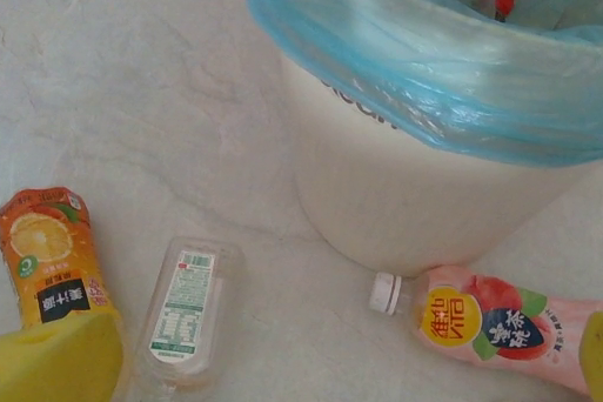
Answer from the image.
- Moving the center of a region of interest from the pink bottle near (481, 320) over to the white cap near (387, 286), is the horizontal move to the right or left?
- left
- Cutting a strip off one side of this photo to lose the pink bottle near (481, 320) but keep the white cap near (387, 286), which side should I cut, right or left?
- right
